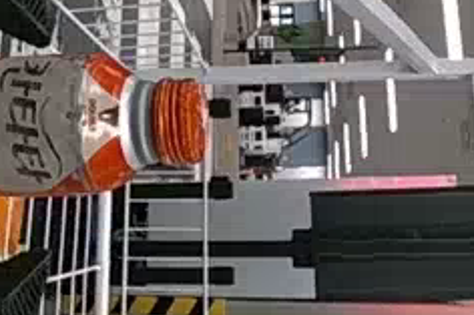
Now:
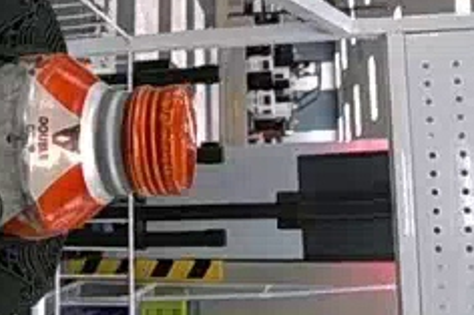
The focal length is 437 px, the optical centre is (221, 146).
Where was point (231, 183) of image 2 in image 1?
[241, 219]
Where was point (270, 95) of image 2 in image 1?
[261, 131]
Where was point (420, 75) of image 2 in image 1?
out of view
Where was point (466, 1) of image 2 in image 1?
[458, 45]
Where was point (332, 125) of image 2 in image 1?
[321, 161]
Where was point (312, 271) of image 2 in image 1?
[319, 312]
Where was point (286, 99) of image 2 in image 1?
[276, 135]
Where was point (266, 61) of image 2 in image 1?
[258, 97]
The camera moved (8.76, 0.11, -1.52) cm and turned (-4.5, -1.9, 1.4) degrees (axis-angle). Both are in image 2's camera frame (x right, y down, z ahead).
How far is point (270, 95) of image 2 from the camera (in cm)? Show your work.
In image 1: (261, 131)
Lens distortion: small
Without the rotation = (261, 131) rotated by (4.5, 1.9, -1.4) degrees = (275, 95)
Shift in x = 275 - 270 = 5 px, too small to triangulate
Depth by eye: about 703.9 cm
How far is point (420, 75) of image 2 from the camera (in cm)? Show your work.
In image 1: out of view, so can't triangulate
Depth by eye: about 38.2 cm
